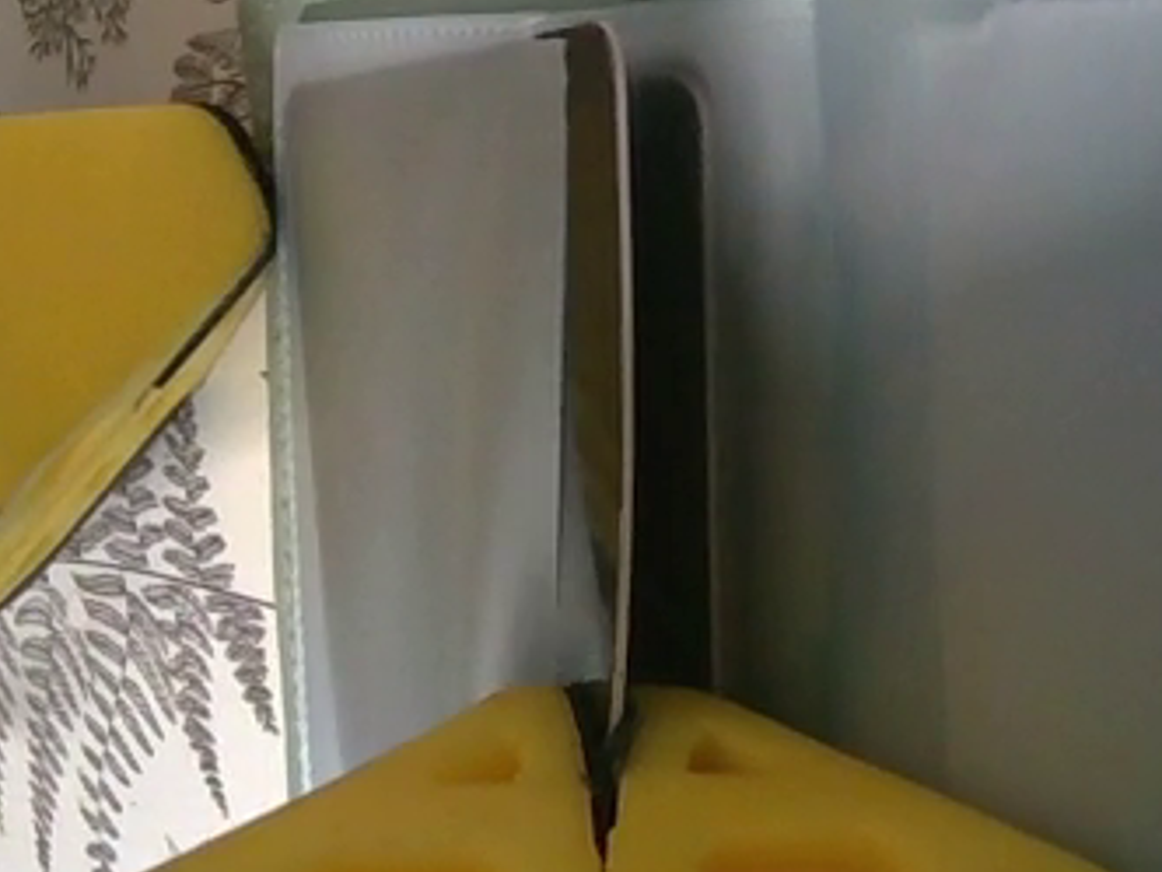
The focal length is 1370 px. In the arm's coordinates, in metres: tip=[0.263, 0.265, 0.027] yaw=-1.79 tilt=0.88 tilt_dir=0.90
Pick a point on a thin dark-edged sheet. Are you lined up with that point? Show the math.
Thin dark-edged sheet: pixel (600, 344)
Where the gripper would land if lowered vertically: (699, 712)
Offset right in the picture ≈ -0.002 m
Offset up in the picture ≈ 0.028 m
Picture right, in the arm's axes = (cos(yaw), sin(yaw)) = (cos(-1.79), sin(-1.79)) = (-0.217, -0.976)
Picture up, in the arm's axes = (-sin(yaw), cos(yaw)) = (0.976, -0.217)
Move = offset right × picture right + offset up × picture up = -0.002 × (-0.217, -0.976) + 0.028 × (0.976, -0.217) = (0.028, -0.004) m
Goal = tip + move = (0.263, 0.265) + (0.028, -0.004) = (0.291, 0.261) m
Length of the move = √(0.028² + (-0.004)²) = 0.028 m
Lined up (within 0.02 m)? 0.028 ≥ 0.02, so no
